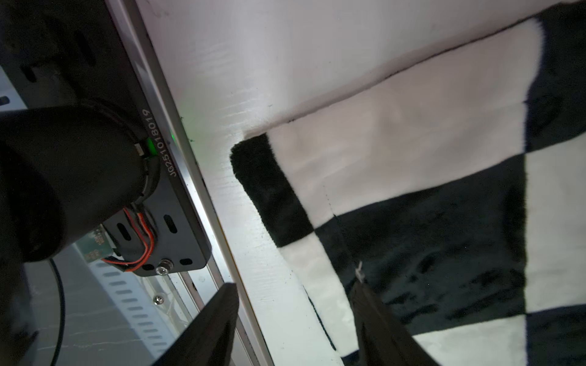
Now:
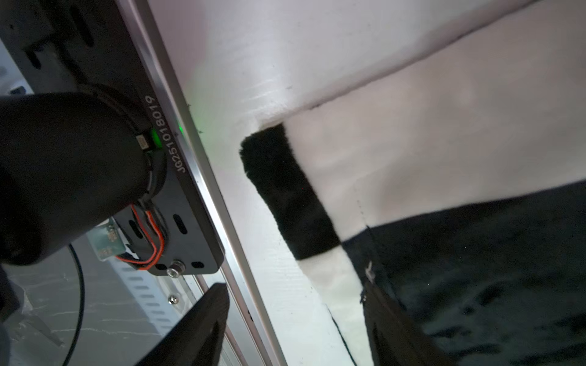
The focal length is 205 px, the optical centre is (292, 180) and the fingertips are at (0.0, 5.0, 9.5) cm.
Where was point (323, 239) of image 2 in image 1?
[299, 227]
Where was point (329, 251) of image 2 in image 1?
[305, 237]
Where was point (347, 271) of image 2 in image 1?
[319, 253]
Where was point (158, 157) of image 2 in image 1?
[153, 163]
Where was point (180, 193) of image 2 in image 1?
[171, 195]
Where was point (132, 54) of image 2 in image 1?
[131, 75]
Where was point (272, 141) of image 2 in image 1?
[258, 147]
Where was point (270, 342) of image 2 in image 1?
[253, 332]
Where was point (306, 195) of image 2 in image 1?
[285, 191]
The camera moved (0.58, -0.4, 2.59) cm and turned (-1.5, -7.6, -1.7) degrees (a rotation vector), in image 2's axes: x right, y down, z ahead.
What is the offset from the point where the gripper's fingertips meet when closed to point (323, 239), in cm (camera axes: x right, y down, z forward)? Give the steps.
Same point in image 1: (299, 227)
Lens distortion: small
Corrected for the turn = (299, 227) rotated by (1.5, 7.6, 1.7) degrees = (325, 223)
Disparity in y = 223 - 239 = -16 px
Pixels from centre = 223 - 180 = 43 px
Depth = (focal length * move down - pixels from centre * move ahead) / disparity = (205 * (-0.4) - 43 * 2.59) / (-16) = (-82 - 111.37) / (-16) = -193.37 / (-16) = 12.1 cm
Right of the camera ≈ 1.8 cm
Down from the camera ≈ 3.3 cm
Offset = (right, down, depth) - fingertips = (1.8, 3.3, 12.1) - (0.0, 5.0, 9.5) = (1.8, -1.7, 2.6) cm
Between the fingers? no
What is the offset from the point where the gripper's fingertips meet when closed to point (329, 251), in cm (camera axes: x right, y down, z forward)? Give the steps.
Same point in image 1: (305, 237)
Lens distortion: small
Corrected for the turn = (305, 237) rotated by (1.5, 7.6, 1.7) degrees = (331, 233)
Disparity in y = 233 - 251 = -18 px
Pixels from centre = 233 - 180 = 53 px
Depth = (focal length * move down - pixels from centre * move ahead) / disparity = (205 * (-0.4) - 53 * 2.59) / (-18) = (-82 - 137.27) / (-18) = -219.27 / (-18) = 12.2 cm
Right of the camera ≈ 2.2 cm
Down from the camera ≈ 4.0 cm
Offset = (right, down, depth) - fingertips = (2.2, 4.0, 12.2) - (0.0, 5.0, 9.5) = (2.2, -1.0, 2.7) cm
Between the fingers? no
